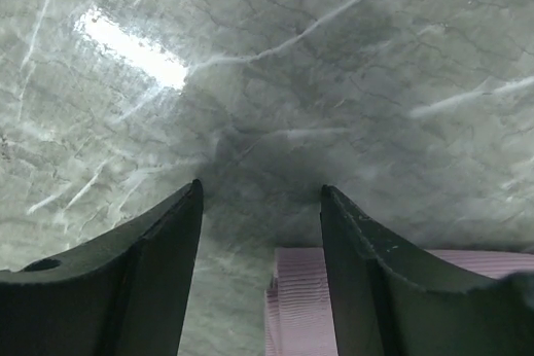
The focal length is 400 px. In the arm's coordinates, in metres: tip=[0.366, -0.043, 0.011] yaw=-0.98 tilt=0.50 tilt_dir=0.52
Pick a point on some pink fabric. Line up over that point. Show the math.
Pink fabric: pixel (301, 348)
Where the gripper would land: (260, 188)
Offset right in the picture ≈ 0.018 m
Offset up in the picture ≈ -0.079 m
Picture right, in the arm's axes = (cos(yaw), sin(yaw)) = (cos(-0.98), sin(-0.98)) = (0.557, -0.830)
Picture up, in the arm's axes = (-sin(yaw), cos(yaw)) = (0.830, 0.557)
Move = offset right × picture right + offset up × picture up = 0.018 × (0.557, -0.830) + (-0.079) × (0.830, 0.557) = (-0.056, -0.059) m
New position = tip + move = (0.366, -0.043) + (-0.056, -0.059) = (0.310, -0.102) m
Distance to move = √((-0.056)² + (-0.059)²) = 0.081 m
Lined up to begin with (within 0.02 m)? 0.081 ≥ 0.02, so no
